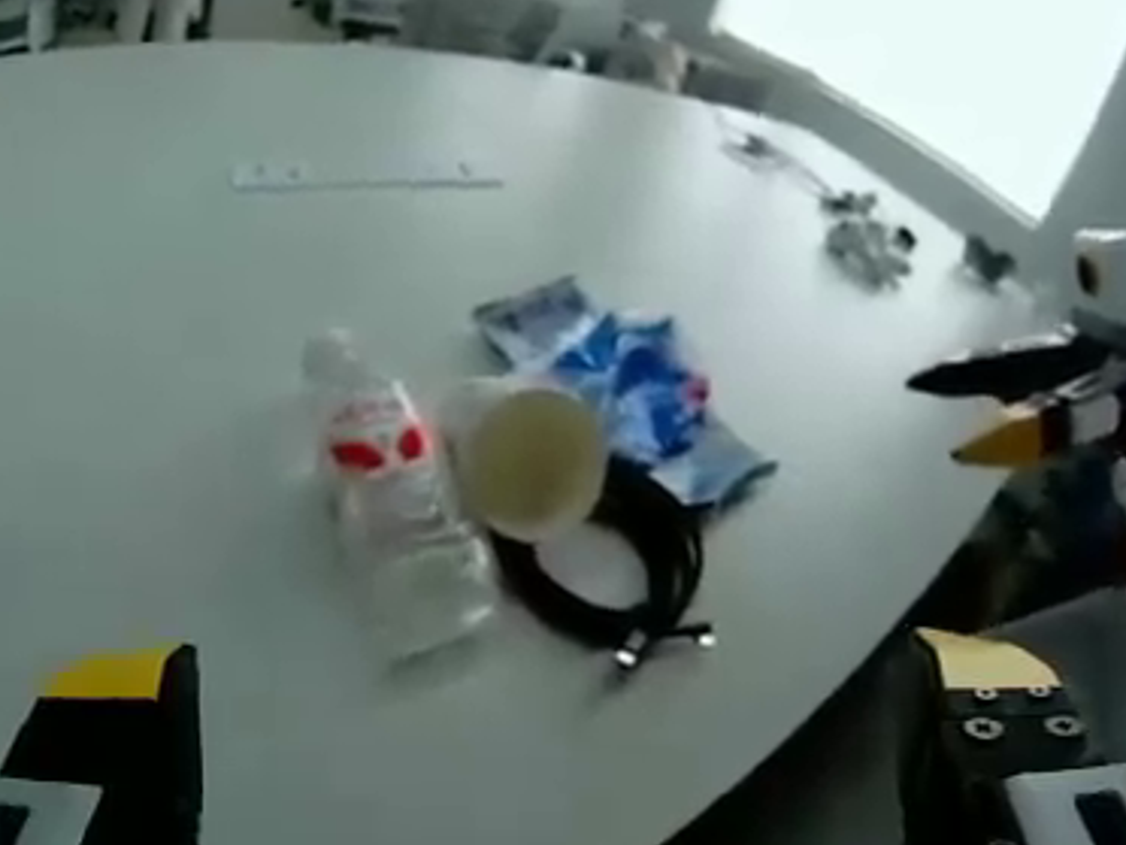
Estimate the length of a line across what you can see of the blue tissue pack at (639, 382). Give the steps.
Real size ≈ 21.2 cm
Edge pixels: (528, 291), (757, 480)
Apparent size = √((757 − 528)² + (480 − 291)²) = 297 px
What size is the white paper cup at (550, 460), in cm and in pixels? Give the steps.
Real size ≈ 7.1 cm
Edge pixels: (455, 460), (606, 460)
Apparent size = 606 − 455 = 151 px
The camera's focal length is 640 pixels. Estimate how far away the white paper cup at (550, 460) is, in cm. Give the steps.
Depth = focal length × real size / apparent size = 640 × 7.1 / 151 = 30.1 cm
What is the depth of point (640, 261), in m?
0.640
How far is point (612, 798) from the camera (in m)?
0.232
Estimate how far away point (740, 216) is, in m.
0.875
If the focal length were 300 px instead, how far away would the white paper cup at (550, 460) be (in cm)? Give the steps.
Depth = focal length × real size / apparent size = 300 × 7.1 / 151 = 14.1 cm
